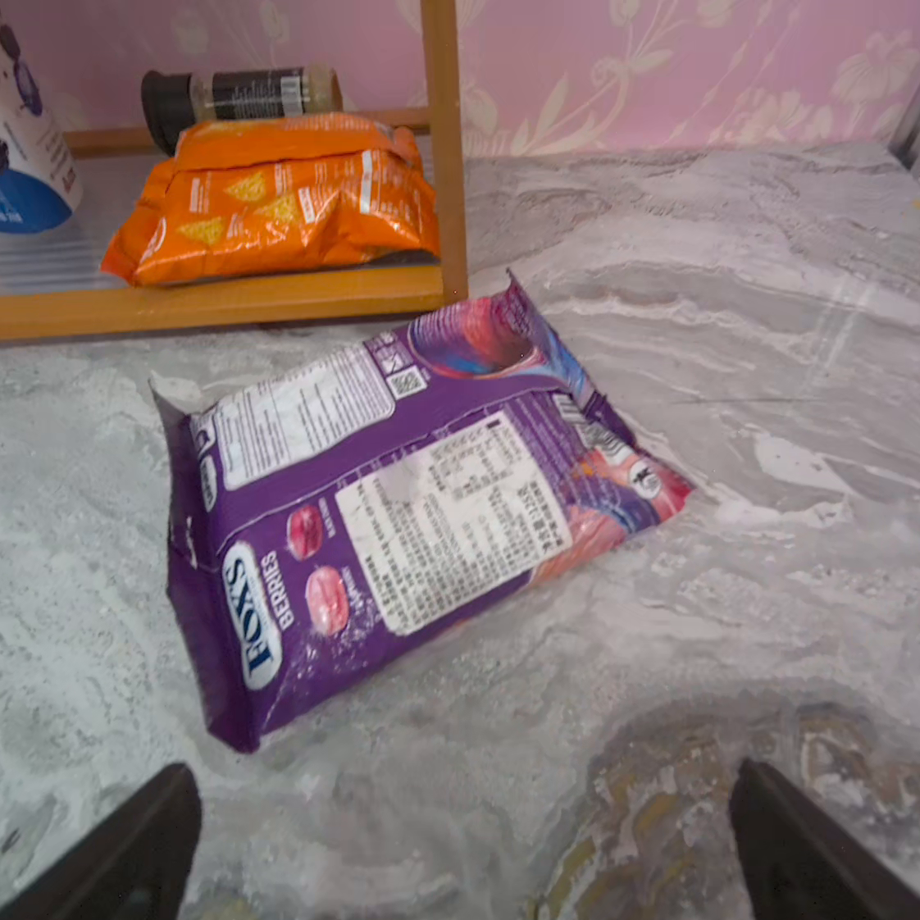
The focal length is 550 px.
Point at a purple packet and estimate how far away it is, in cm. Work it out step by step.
Position in the image: (407, 480)
Endpoints: (170, 599), (582, 369)
Size in the image = √((582 − 170)² + (599 − 369)²) = 472 px
Actual size ≈ 15.1 cm
Depth = focal length × actual size / size in the image = 550 × 15.1 / 472 = 17.6 cm
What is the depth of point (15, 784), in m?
0.153
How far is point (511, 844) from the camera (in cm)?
14.0
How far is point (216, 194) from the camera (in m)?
0.250
